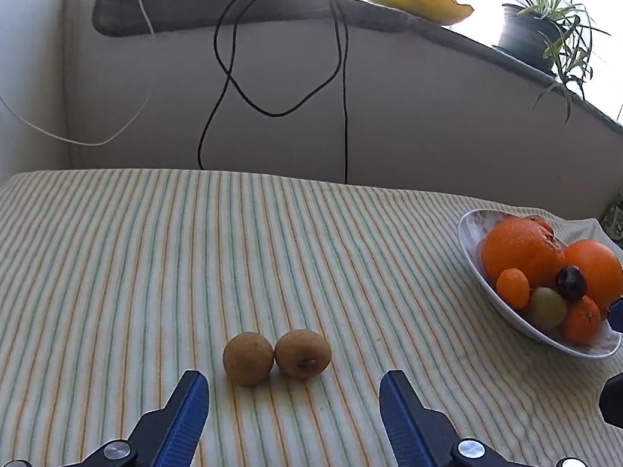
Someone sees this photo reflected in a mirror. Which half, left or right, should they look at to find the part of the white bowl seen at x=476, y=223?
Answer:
left
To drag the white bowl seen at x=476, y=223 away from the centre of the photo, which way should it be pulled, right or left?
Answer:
right
